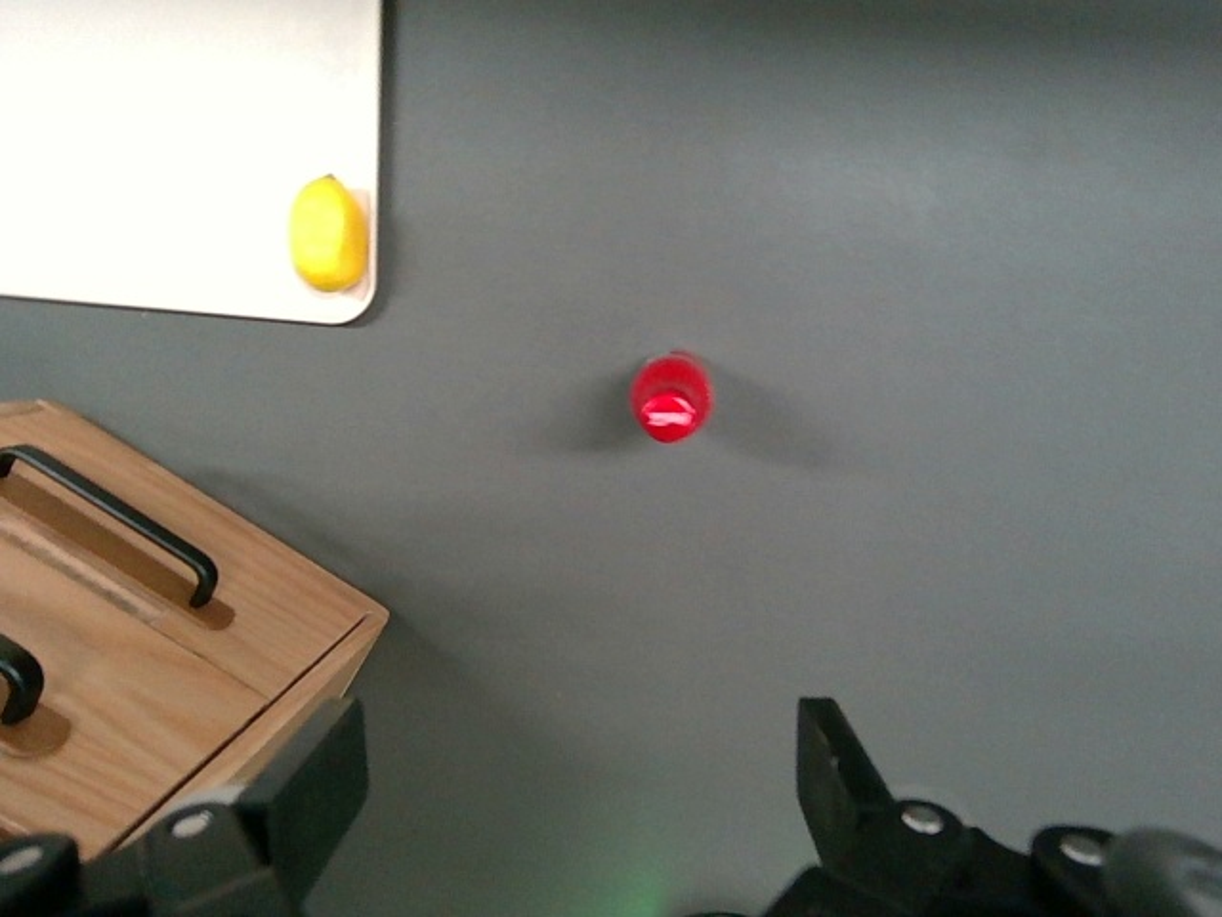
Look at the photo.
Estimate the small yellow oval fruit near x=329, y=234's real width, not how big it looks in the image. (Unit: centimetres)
5.3 centimetres

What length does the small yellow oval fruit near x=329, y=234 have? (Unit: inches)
3.3 inches

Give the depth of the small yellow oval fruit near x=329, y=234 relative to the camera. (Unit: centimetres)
52.4 centimetres

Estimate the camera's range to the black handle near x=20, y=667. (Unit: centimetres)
34.6 centimetres

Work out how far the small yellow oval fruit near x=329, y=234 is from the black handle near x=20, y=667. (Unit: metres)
0.324 metres

